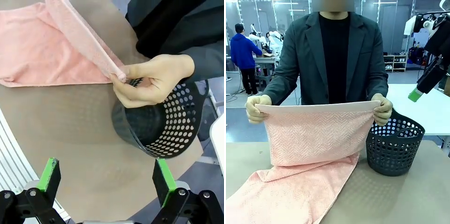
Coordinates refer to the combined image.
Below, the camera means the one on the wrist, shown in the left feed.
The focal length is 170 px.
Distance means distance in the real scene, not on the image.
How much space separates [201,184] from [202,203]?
79.56 inches

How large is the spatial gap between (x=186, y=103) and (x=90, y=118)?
0.317 metres

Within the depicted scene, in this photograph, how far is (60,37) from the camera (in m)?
0.565

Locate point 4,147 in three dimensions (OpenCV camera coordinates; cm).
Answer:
(-45.2, 14.9, 60.2)

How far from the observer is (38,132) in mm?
510

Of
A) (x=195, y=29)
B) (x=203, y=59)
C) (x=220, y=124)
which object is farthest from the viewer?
(x=220, y=124)

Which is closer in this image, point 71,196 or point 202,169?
point 71,196

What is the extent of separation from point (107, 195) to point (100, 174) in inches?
3.29

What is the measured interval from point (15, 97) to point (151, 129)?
1.624 ft

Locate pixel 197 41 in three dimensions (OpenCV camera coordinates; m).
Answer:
(0.278, -0.227, 0.466)

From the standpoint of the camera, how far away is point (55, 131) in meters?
0.524

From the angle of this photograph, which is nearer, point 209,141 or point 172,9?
point 172,9

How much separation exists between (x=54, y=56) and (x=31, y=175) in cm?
48.7

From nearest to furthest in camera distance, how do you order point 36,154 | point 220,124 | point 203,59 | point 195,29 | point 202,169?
point 203,59
point 195,29
point 36,154
point 220,124
point 202,169

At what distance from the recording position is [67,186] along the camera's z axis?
20.11 inches

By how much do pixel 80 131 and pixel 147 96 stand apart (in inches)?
12.55

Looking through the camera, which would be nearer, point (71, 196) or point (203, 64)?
point (203, 64)

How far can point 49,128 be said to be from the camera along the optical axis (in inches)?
20.48

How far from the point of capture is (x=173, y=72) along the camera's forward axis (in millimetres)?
290

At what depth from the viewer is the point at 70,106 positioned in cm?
54.6

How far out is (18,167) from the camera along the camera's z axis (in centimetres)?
60.7

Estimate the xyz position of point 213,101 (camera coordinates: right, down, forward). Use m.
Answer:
(1.215, -0.123, 1.761)

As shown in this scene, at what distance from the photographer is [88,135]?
55.0 centimetres
